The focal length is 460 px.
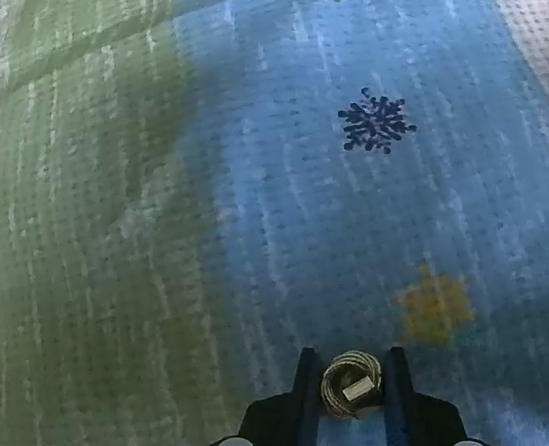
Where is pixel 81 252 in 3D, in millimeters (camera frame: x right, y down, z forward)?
(-61, 8, 138)

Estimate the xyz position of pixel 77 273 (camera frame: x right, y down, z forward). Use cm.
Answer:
(-6.2, 1.5, 13.6)

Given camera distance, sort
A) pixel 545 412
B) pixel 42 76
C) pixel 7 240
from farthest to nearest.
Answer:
pixel 42 76 > pixel 7 240 > pixel 545 412

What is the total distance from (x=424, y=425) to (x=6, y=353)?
0.13 metres

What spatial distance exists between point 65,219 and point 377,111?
0.11 metres

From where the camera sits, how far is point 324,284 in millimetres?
125

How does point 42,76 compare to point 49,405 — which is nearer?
point 49,405

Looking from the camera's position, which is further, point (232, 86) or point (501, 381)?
point (232, 86)

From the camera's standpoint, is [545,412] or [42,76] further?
[42,76]

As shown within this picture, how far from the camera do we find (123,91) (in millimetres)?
155

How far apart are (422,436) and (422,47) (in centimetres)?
12.2

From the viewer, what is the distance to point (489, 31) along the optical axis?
14.1 cm

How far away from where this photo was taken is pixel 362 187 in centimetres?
13.1

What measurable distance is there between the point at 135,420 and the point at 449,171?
0.12m

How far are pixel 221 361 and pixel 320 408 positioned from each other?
0.03 metres

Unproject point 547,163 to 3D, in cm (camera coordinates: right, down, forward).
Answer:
(8.3, -2.0, 12.4)

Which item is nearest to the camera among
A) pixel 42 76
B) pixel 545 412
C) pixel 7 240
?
pixel 545 412

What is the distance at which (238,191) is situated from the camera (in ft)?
0.45

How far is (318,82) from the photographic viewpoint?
0.471 feet

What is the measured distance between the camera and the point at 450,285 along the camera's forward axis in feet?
0.39

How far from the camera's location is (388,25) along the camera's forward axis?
14.6cm

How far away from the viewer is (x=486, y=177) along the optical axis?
12.6 cm

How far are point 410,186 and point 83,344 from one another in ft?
0.35
